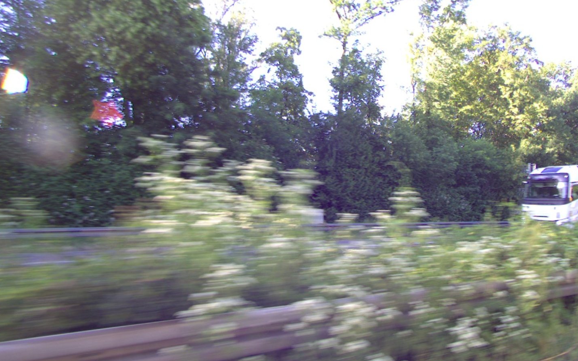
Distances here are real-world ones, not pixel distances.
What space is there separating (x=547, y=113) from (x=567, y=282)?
4038 cm

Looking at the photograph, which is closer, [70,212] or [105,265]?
[105,265]

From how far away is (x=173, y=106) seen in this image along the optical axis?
59.1ft

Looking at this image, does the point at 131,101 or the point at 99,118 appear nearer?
the point at 99,118

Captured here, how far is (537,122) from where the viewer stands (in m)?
37.2

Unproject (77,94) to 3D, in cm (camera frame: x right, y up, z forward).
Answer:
(-1188, 465, 2352)

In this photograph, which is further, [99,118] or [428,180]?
[428,180]

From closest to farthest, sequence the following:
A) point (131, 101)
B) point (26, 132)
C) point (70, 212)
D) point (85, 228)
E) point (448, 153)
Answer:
1. point (85, 228)
2. point (70, 212)
3. point (26, 132)
4. point (131, 101)
5. point (448, 153)

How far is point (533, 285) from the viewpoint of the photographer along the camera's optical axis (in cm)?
370

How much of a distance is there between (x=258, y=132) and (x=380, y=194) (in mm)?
8149

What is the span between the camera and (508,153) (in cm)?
2852

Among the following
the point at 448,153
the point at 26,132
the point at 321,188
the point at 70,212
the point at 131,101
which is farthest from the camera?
the point at 448,153

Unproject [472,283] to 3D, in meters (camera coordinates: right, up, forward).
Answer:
(1.55, -0.84, 3.23)

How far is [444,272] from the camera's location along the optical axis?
10.4ft

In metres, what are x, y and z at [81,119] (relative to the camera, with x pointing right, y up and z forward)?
(-8.53, 2.39, 17.11)

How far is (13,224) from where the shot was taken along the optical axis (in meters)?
13.7

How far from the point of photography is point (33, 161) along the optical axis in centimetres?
1795

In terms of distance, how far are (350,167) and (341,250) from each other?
20825 millimetres

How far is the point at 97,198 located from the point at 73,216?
3.61 feet

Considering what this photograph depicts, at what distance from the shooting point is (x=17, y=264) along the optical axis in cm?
346

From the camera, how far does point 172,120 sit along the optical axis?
21654mm

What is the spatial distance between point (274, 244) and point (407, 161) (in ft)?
77.8

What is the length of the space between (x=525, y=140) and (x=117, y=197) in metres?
31.9
